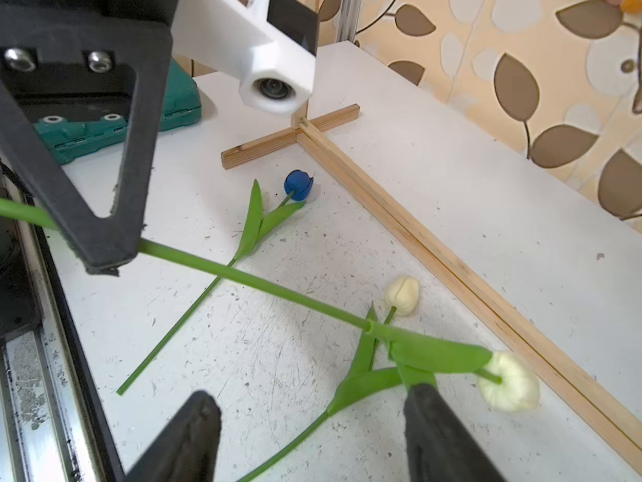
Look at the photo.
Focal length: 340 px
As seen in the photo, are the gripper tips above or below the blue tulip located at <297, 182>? below
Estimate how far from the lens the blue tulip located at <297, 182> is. 19.1 inches
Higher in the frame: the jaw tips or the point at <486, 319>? the point at <486, 319>
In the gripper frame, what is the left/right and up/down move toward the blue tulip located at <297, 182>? left 0.6 inches, down 3.6 inches
